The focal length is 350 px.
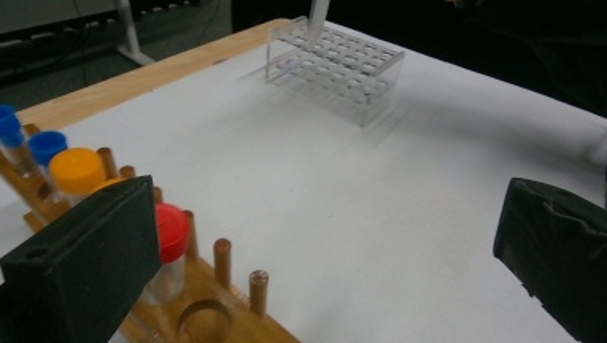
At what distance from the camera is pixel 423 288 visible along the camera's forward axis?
26.8 cm

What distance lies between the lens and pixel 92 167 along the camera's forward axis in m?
0.15

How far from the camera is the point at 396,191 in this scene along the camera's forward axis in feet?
1.14

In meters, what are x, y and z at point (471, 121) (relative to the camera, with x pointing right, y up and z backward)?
(0.221, 0.066, -0.463)

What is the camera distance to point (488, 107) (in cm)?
49.7

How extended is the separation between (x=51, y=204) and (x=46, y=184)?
0.02 metres

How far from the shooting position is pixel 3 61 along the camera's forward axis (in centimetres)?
160.1

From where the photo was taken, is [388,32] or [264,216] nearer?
[264,216]

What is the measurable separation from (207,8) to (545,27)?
250.2 cm

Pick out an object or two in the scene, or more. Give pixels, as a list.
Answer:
- clear rack [337, 72]

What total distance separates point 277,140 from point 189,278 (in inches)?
9.60

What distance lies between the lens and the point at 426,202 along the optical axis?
1.113 ft

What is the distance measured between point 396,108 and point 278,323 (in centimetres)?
33.0

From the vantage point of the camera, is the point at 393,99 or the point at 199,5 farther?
the point at 199,5

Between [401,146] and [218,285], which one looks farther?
[401,146]

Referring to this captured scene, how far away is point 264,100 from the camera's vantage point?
1.459 feet

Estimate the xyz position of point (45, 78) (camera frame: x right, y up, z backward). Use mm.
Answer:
(-1180, 425, -1538)

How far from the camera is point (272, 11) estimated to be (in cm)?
153.3
